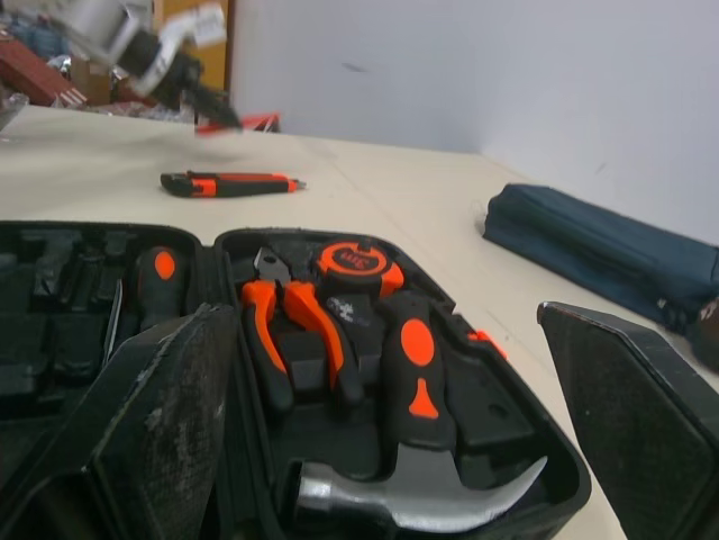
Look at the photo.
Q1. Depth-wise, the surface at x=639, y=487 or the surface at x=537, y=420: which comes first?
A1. That's the surface at x=639, y=487.

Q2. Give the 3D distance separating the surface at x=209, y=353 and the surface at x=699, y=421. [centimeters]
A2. Best guess: 7.5 centimetres.

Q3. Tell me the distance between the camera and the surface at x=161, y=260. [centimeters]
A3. It's 26.0 centimetres away.

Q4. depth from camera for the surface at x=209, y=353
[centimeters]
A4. Roughly 7.9 centimetres.

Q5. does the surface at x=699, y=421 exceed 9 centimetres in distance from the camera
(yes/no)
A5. No

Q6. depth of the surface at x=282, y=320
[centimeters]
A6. Maybe 26.2 centimetres.

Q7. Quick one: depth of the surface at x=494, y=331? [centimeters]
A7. 32.4 centimetres, roughly.

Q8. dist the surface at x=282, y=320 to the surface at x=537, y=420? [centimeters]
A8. Around 14.7 centimetres.

